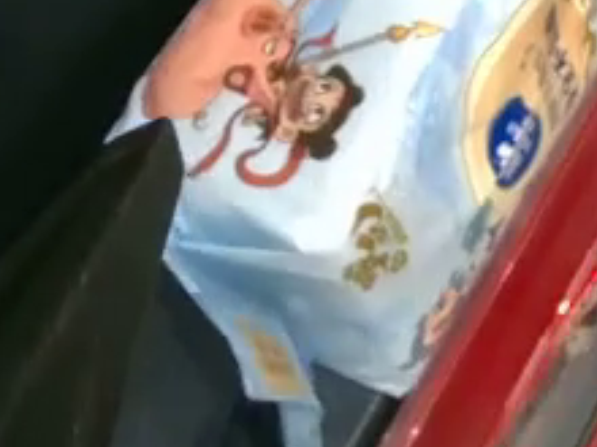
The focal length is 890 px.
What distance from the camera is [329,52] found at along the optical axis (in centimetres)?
21.1

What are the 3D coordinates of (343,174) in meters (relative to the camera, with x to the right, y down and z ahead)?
(0.011, -0.011, 0.199)

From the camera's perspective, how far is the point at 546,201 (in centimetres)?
29.5

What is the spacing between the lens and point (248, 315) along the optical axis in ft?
0.723

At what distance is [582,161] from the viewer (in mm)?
301

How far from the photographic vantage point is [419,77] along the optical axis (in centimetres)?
20.6

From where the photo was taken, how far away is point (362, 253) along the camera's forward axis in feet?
0.666

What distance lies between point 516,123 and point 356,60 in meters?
0.053

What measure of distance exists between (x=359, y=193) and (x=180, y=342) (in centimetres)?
14.1

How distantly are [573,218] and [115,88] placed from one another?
0.207m

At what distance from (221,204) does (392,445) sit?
0.378 feet

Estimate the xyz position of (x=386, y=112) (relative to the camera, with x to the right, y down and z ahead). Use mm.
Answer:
(21, -25, 203)

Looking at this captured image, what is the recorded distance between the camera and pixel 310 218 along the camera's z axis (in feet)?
0.647

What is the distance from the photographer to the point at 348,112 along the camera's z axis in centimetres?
20.4

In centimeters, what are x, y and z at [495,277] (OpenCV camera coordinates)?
(6.5, 1.8, 29.0)

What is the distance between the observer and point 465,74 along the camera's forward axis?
215mm
